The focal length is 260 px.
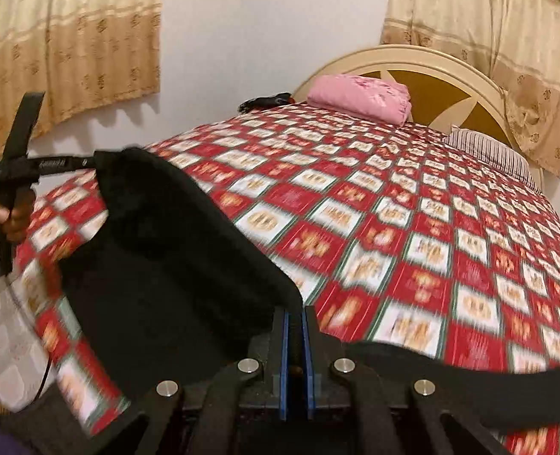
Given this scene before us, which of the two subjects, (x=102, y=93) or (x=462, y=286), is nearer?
(x=462, y=286)

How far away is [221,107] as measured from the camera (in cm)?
191.4

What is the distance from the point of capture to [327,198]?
1.720ft

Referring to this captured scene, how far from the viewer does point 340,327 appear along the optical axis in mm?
284

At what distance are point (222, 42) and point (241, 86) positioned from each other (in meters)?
0.444

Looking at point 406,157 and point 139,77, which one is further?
point 139,77

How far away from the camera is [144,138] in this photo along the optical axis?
1.487 metres

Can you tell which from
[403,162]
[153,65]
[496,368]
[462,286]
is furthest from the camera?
[153,65]

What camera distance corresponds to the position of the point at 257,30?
1749 mm

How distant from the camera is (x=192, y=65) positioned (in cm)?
151.3

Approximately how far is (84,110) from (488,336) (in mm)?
1754

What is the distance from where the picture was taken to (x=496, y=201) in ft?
2.104

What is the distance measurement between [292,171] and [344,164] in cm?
16.3

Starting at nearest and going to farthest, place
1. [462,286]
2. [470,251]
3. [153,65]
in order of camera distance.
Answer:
[462,286] < [470,251] < [153,65]

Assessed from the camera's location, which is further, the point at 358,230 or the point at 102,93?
the point at 102,93

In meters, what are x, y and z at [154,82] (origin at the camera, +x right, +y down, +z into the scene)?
(-0.759, -0.886, 1.287)

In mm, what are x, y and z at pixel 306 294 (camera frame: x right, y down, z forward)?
(33, 86, 332)

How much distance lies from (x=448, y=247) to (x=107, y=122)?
5.524 feet

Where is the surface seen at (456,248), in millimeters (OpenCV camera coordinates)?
(337, 34, 420)

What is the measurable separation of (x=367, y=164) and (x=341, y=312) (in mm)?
538

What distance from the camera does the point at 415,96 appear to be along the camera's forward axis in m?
1.387

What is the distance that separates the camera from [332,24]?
1.454m

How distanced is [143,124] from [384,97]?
145.6 centimetres
